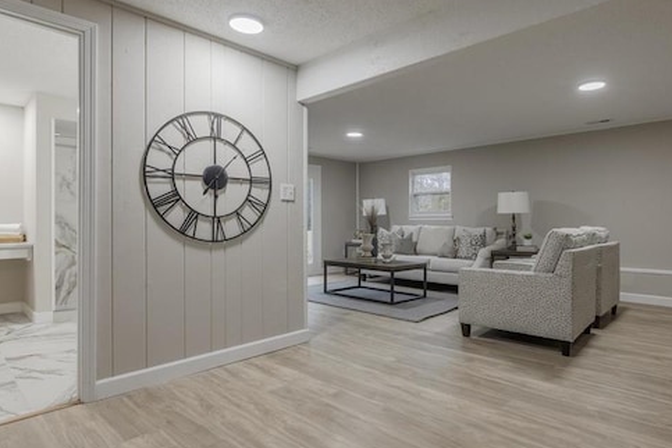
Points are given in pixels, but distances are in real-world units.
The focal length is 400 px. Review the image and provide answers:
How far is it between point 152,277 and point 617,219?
5018 millimetres

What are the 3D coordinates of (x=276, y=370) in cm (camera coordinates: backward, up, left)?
(-265, -94, 37)

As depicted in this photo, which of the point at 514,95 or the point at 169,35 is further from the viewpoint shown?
the point at 514,95

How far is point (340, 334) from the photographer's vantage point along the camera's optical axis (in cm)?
345

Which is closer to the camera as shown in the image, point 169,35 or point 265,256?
point 169,35

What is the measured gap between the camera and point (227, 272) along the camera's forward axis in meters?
2.80

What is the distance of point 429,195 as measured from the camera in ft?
22.4

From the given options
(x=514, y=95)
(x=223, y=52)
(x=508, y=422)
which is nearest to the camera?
(x=508, y=422)

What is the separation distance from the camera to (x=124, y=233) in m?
2.40

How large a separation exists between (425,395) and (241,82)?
2329 millimetres

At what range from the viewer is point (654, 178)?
14.2ft

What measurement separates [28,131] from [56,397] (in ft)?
10.0

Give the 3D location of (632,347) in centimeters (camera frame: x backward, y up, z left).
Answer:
(-289, -94, -227)

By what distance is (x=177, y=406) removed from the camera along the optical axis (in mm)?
2189

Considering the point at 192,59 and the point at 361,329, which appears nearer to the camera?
the point at 192,59

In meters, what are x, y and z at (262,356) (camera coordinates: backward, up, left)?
(-2.92, -0.93, 0.50)

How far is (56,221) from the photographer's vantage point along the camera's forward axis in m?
4.16

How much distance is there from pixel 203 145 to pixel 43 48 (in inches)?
55.5

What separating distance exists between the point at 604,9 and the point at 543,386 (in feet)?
6.75

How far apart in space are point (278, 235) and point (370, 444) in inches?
66.4

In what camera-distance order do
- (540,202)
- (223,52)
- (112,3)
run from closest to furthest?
1. (112,3)
2. (223,52)
3. (540,202)

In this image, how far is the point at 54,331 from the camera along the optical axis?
3.82m

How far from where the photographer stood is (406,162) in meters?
7.07
